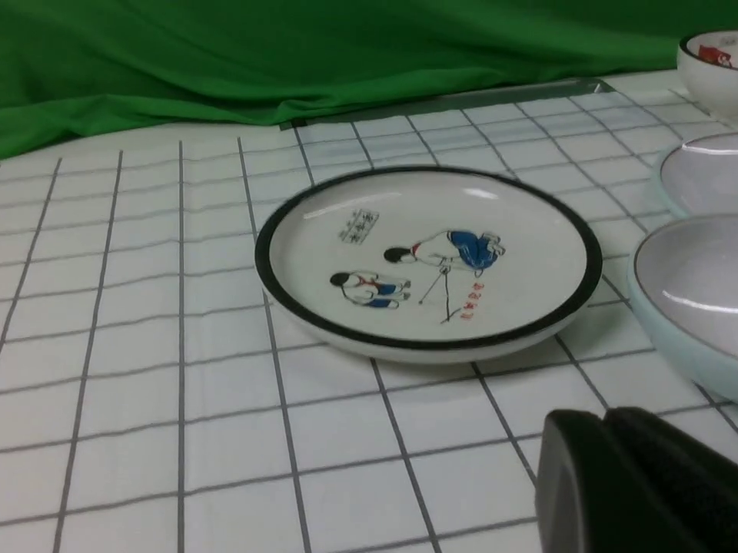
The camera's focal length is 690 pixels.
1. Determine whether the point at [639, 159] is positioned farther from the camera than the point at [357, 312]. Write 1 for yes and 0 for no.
1
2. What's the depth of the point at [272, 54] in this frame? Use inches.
23.2 inches
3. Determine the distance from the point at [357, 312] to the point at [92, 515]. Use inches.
6.3 inches
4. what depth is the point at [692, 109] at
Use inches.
23.2 inches
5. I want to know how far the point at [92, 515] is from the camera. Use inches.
10.6 inches
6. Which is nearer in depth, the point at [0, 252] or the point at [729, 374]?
The point at [729, 374]
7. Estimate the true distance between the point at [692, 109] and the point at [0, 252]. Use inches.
21.1 inches
